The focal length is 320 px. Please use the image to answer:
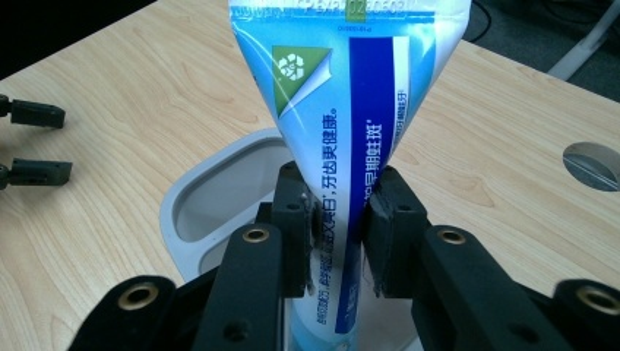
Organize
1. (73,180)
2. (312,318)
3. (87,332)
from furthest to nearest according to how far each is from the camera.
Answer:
(73,180) > (312,318) > (87,332)

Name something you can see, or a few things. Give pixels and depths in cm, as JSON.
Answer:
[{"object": "grey two-compartment holder", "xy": [221, 198], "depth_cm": 15.6}]

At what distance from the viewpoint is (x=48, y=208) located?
0.28 meters

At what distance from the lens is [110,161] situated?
0.30 m

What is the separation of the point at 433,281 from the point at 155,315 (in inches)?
2.14

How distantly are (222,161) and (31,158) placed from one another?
0.28 m

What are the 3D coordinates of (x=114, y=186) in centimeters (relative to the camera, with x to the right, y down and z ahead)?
(-17.4, 0.9, 28.4)

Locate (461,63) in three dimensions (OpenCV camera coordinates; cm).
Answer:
(16.3, -12.0, 33.6)

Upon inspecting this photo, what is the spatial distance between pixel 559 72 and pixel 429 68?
1.46m

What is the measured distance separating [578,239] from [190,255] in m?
0.26

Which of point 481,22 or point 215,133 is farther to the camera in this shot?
point 481,22

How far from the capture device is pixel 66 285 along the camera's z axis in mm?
237

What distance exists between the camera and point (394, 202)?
7.9cm

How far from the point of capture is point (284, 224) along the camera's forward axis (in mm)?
77

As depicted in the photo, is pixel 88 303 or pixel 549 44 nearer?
pixel 88 303

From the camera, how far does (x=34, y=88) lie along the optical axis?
0.37 meters

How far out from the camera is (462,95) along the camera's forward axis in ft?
1.02

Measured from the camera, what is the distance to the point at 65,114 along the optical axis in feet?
1.05
